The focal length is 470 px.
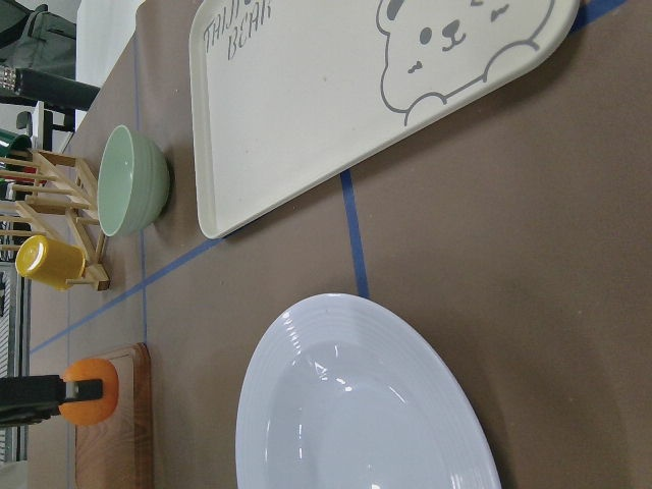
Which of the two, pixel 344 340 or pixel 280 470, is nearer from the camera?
pixel 344 340

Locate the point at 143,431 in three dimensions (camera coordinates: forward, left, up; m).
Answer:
(0.565, 0.220, -0.227)

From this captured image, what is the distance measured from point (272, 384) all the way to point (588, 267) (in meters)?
0.220

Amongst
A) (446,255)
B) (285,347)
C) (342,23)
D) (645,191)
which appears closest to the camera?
(645,191)

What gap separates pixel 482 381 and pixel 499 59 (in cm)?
17.0

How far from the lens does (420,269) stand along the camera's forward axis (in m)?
0.282

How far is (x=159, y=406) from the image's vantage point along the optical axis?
1.824 ft

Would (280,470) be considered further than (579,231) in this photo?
Yes

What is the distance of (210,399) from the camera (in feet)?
1.530

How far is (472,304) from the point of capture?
0.836 ft

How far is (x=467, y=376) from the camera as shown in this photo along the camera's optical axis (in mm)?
254

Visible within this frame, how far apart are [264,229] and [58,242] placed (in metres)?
0.475

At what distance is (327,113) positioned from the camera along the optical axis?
35.3cm

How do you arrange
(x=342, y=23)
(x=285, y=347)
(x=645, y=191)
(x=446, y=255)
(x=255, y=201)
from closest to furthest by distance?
(x=645, y=191)
(x=446, y=255)
(x=285, y=347)
(x=342, y=23)
(x=255, y=201)

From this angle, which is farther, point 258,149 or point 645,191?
point 258,149

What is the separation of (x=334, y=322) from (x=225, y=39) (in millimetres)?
344

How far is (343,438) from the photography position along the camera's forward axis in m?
0.303

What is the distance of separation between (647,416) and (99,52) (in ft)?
4.671

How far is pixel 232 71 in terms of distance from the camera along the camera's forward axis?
47.1 cm

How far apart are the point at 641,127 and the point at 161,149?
54.0 cm

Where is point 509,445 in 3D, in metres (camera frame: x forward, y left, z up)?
(0.233, -0.091, -0.101)

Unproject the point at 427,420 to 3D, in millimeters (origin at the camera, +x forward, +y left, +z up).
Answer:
(243, -52, -92)

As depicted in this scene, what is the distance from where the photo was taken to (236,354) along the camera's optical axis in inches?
17.10
